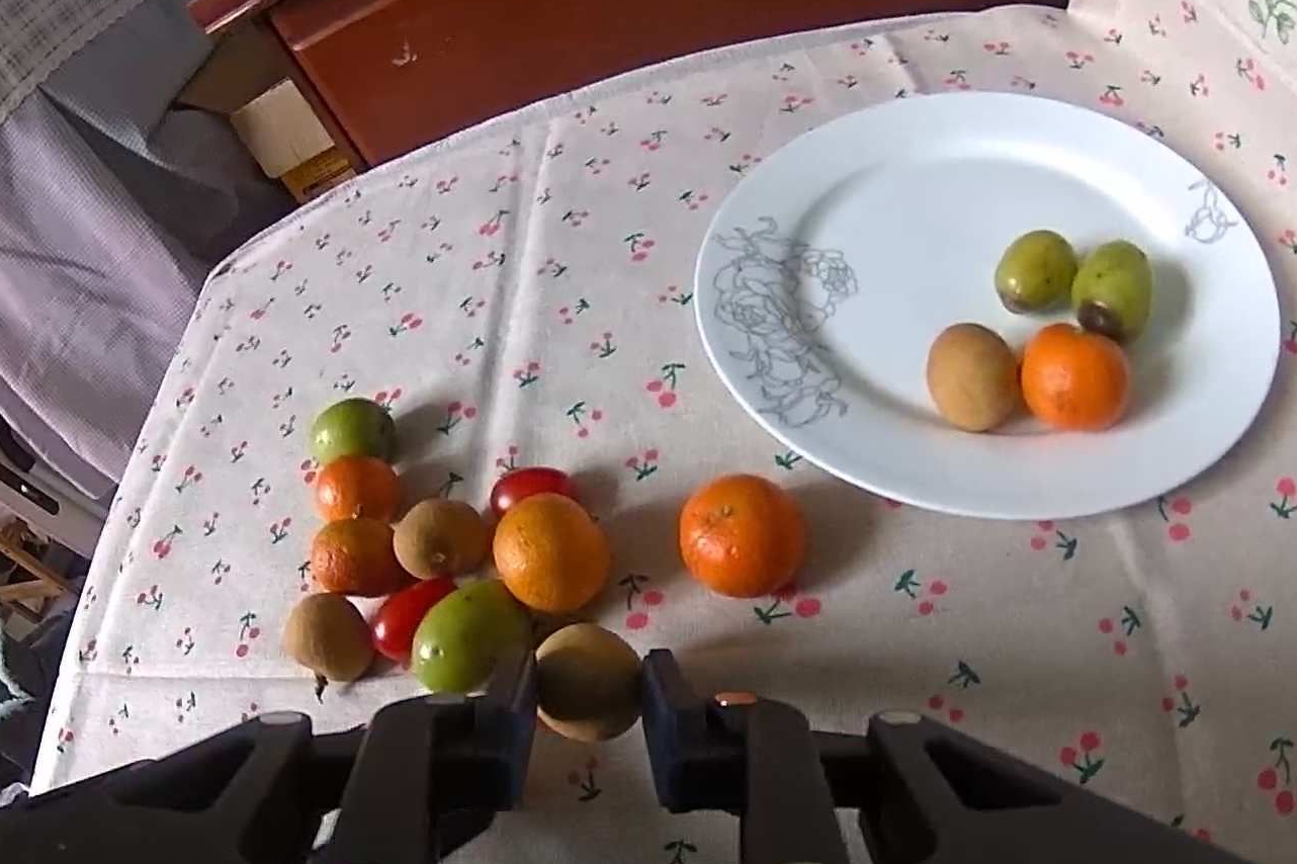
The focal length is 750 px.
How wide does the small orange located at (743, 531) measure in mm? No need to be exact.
The small orange located at (743, 531): about 32 millimetres.
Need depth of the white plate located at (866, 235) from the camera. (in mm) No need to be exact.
It's roughly 248 millimetres from the lens.
